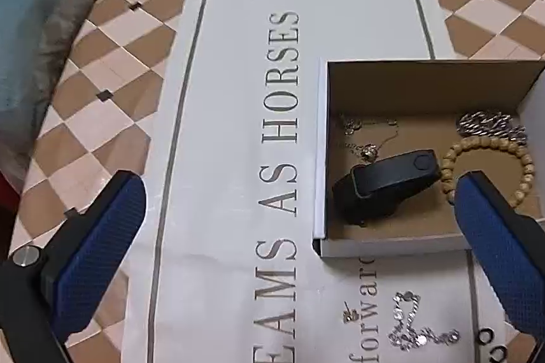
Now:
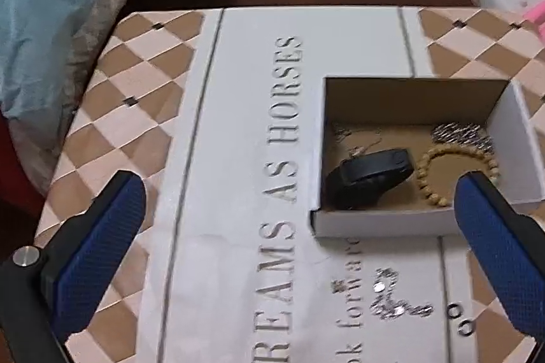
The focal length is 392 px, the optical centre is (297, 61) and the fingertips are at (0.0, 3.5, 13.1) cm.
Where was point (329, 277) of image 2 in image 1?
[339, 305]
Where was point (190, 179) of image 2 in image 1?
[171, 189]
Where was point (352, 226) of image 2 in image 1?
[366, 248]
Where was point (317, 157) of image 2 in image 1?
[321, 162]
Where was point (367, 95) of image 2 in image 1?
[379, 81]
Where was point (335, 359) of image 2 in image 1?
out of view
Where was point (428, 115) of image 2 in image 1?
[452, 103]
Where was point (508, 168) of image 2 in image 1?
out of view
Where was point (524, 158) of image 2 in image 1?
out of view
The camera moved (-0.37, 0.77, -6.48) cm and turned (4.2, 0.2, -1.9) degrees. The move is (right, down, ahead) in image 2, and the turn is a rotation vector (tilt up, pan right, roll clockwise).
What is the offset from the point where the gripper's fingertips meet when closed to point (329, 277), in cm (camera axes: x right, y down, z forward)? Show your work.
Same point in image 1: (339, 305)
Lens distortion: too large to triangulate
Depth by eye ≈ 27.7 cm
Right of the camera ≈ 2.5 cm
Down from the camera ≈ 17.2 cm
Offset = (right, down, depth) - fingertips = (2.5, 17.2, 27.7) - (0.0, 3.5, 13.1) = (2.5, 13.7, 14.6) cm
Would the fingertips close on that exact spot? no
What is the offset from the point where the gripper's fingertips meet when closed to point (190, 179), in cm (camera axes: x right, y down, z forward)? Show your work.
Same point in image 1: (171, 189)
Lens distortion: significant, but it mostly cancels in the depth
Without the rotation = (171, 189) rotated by (-4.2, -0.2, 1.9) degrees = (161, 217)
Shift in y = 217 - 179 = 38 px
Pixels from centre = 217 - 61 = 156 px
Depth = (focal length × move down - pixels from centre × move ahead) / shift = (392 × 0.77 - 156 × (-6.48)) / 38 = (301.84 - (-1010.88)) / 38 = 1312.72 / 38 = 34.5 cm
Right of the camera ≈ -10.0 cm
Down from the camera ≈ 11.1 cm
Offset = (right, down, depth) - fingertips = (-10.0, 11.1, 34.5) - (0.0, 3.5, 13.1) = (-10.0, 7.6, 21.4) cm
Would the fingertips close on that exact spot? no
